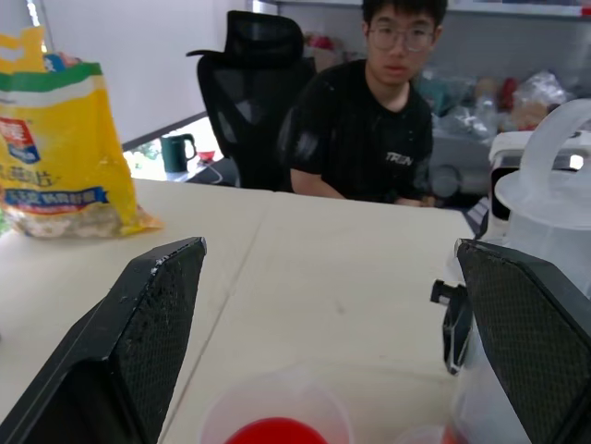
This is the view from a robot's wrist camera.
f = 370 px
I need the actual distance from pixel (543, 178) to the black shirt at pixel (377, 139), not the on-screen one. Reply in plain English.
The distance is about 80.4 cm.
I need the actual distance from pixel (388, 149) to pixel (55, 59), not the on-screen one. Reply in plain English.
The distance is about 74.6 cm.
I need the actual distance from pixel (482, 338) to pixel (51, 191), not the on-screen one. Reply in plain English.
The distance is about 53.5 cm.
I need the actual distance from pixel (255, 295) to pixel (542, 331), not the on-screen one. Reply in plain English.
The distance is about 41.7 cm.
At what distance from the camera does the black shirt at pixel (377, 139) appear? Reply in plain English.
I'd estimate 94.0 cm.
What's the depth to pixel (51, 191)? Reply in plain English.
I'd say 47.2 cm.
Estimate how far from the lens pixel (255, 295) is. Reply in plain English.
I'd say 46.7 cm.
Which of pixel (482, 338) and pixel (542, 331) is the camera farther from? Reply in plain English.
Pixel (482, 338) is the more distant one.
